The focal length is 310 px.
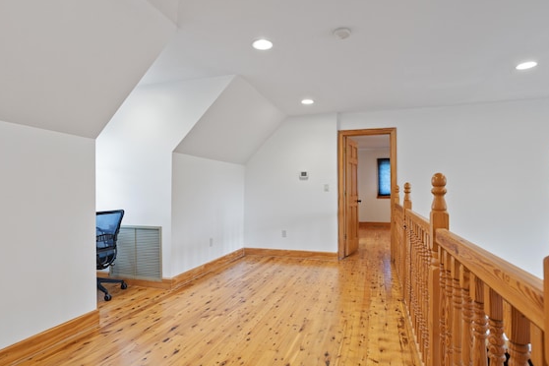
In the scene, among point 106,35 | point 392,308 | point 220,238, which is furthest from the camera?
point 220,238

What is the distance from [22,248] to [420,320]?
2584mm

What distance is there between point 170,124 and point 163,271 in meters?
1.67

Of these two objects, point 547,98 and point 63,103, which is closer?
point 63,103

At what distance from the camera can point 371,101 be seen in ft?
14.1

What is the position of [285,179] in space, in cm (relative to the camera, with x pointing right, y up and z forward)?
(20, 5, 510)

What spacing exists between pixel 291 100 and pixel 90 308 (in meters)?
3.24

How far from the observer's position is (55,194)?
90.0 inches

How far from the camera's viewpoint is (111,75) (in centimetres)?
232

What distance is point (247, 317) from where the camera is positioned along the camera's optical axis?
2646 millimetres

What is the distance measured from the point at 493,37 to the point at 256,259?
402 centimetres

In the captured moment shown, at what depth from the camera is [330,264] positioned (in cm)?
453

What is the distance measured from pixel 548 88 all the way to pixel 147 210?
5.10 metres

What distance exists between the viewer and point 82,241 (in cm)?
249

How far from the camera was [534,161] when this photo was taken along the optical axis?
4.06 meters

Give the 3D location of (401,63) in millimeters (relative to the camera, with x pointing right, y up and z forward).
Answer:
(1262, 1178, 3008)

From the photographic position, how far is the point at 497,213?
13.7 ft

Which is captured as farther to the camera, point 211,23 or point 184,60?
point 184,60

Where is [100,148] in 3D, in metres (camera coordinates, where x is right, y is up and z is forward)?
(-2.11, 0.42, 3.87)

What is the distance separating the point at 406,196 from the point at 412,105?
220 cm

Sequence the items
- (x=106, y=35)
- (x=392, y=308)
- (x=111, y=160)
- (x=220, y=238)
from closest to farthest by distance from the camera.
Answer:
(x=106, y=35) < (x=392, y=308) < (x=111, y=160) < (x=220, y=238)

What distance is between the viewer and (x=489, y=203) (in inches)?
166

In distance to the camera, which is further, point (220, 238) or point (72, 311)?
point (220, 238)
